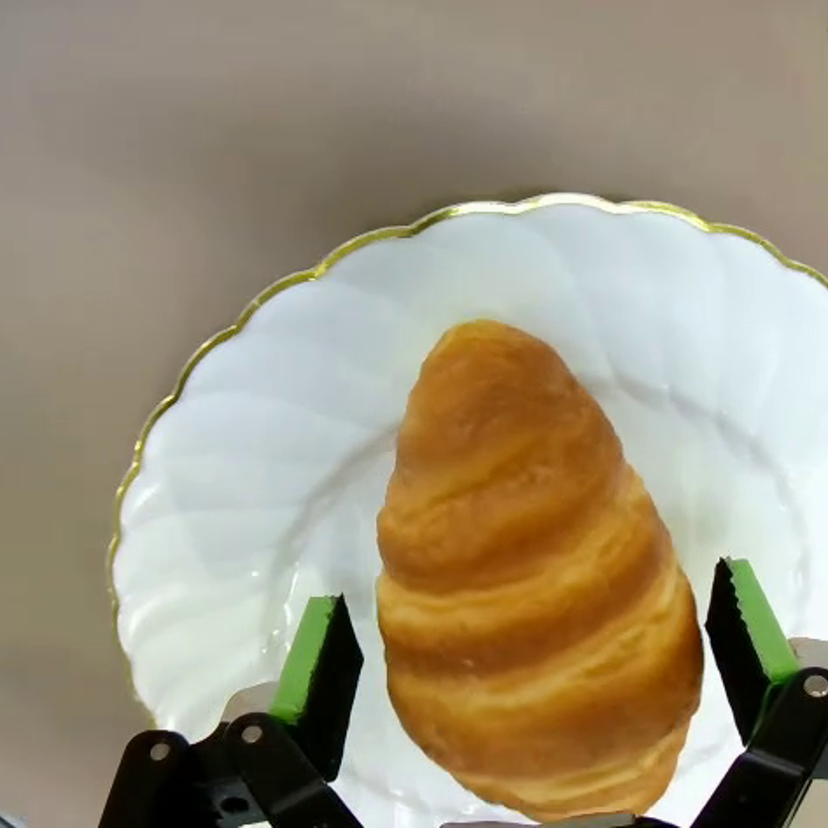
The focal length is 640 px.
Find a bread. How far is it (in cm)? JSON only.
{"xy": [533, 568], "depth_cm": 10.7}
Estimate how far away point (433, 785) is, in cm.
16.8
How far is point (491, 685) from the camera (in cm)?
10.9
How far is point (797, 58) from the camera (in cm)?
12.0
